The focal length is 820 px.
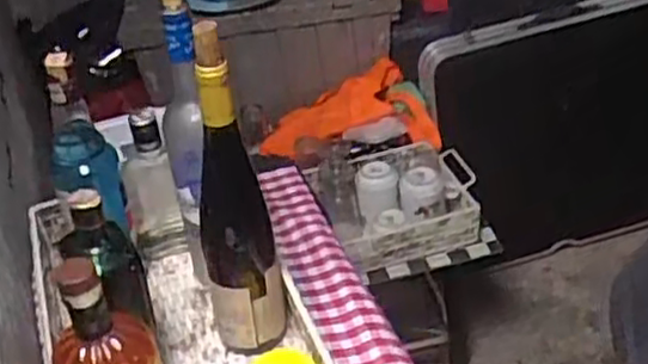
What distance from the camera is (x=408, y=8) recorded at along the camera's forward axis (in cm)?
192.3

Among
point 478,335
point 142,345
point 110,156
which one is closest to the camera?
point 142,345

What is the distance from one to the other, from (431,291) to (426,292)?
0.51 inches

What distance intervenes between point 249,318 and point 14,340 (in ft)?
0.75

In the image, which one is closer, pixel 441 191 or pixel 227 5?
pixel 441 191

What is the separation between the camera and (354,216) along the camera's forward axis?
1.59 metres

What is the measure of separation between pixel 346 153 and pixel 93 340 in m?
0.99

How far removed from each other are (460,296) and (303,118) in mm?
584

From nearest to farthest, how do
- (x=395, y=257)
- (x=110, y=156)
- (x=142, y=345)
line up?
1. (x=142, y=345)
2. (x=110, y=156)
3. (x=395, y=257)

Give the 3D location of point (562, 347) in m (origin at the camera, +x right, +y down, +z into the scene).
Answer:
(0.527, 0.367, 1.822)

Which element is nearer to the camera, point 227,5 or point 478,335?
point 227,5

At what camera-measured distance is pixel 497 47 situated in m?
1.77

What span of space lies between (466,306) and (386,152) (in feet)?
1.76

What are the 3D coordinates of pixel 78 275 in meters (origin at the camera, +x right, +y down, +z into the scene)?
(-0.201, 0.076, 0.668)

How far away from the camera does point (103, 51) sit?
1913 mm

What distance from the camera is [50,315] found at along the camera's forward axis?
0.90 m

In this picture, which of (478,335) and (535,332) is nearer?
(535,332)

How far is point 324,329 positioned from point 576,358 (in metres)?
1.11

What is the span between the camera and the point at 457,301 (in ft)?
6.58

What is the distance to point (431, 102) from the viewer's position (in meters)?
1.80

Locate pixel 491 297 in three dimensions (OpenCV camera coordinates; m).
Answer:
(0.415, 0.287, 2.033)

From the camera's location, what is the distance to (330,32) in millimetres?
1833

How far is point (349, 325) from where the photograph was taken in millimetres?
896
